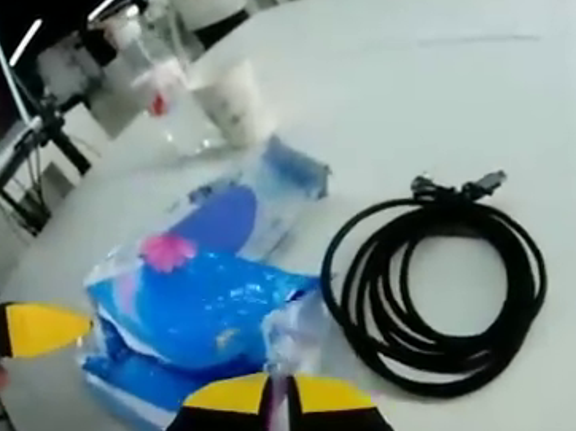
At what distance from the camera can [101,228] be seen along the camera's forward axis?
0.369 metres

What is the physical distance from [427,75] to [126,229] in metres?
0.357

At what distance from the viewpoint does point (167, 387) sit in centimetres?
14.2

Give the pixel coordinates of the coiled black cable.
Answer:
(435, 279)

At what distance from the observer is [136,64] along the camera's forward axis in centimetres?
30.7

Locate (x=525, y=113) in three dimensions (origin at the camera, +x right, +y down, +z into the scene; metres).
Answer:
(0.193, -0.081, 0.213)

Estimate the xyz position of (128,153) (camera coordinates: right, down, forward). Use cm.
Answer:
(-26.6, -10.4, 51.0)

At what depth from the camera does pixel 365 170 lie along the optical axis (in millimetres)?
246

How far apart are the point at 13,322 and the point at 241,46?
2.401ft

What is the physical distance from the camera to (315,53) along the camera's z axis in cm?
46.7

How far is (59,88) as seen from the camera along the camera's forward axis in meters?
3.787

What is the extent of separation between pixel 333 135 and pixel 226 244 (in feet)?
0.450

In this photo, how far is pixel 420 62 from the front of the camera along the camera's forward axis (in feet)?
1.069

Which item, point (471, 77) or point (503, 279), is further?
point (471, 77)

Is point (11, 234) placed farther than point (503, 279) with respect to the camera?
Yes

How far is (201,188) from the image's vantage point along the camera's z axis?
309mm

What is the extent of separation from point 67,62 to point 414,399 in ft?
17.369

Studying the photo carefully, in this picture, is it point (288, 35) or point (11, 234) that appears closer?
point (288, 35)
